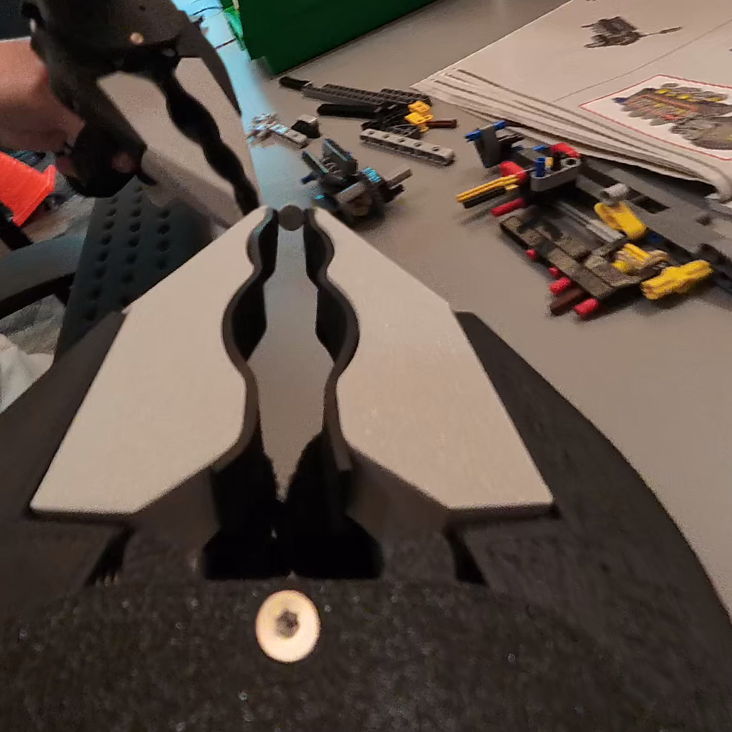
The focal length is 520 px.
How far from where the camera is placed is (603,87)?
0.31 m

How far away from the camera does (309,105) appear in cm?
44.8

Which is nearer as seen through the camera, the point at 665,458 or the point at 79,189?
the point at 665,458

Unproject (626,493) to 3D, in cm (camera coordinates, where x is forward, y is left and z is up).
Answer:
(7.5, -3.2, -1.5)

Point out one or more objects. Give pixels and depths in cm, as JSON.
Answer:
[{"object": "open instruction booklet", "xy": [684, 76], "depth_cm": 29.5}, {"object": "table", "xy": [712, 474], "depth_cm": 17.9}]

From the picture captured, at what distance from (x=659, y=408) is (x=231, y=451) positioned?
6.62 inches

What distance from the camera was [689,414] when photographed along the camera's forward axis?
192 mm

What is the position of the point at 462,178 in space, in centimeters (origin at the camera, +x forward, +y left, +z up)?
(30.7, -5.6, 11.5)

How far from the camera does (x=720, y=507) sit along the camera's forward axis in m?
0.17

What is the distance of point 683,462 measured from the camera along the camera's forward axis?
18.4 cm

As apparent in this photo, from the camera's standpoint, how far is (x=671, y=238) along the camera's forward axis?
22.6 centimetres

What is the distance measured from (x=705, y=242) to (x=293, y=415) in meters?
0.17

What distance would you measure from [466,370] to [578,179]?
21.8 cm

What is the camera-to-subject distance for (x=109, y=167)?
0.783ft

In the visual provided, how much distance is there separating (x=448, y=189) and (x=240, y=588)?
0.28 meters

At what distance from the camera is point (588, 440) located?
0.262 ft
